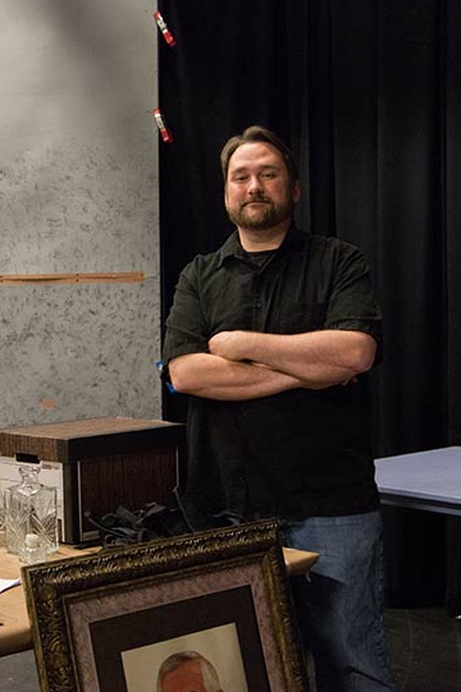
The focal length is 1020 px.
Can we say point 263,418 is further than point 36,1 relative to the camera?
No

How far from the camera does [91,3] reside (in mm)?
3716

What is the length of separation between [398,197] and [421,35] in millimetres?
650

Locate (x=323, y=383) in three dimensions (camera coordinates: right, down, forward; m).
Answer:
(0.20, 0.08, 2.24)

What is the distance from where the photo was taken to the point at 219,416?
7.62 feet

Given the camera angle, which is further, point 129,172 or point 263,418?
point 129,172

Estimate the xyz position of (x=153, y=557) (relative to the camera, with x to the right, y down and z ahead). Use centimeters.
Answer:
(-11, 31, 148)

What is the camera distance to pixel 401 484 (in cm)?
275

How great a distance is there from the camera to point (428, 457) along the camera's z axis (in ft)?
10.6

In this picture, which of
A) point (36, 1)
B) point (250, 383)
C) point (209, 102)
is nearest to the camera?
point (250, 383)

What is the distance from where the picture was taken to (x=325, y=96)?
14.4ft

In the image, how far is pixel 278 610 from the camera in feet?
5.07

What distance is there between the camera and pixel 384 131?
4.14 metres

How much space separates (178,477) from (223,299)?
428 mm

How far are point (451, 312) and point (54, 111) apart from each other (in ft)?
5.58

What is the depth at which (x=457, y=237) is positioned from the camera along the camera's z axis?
13.1ft

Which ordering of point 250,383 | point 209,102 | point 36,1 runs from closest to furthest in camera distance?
point 250,383 < point 36,1 < point 209,102

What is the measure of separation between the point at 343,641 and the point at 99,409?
1771mm

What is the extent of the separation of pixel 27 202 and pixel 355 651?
6.70 ft

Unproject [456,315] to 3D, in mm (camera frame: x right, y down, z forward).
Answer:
(891, -121, 3996)

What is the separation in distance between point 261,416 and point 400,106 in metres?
2.26

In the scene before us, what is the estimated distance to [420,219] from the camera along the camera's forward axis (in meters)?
4.09
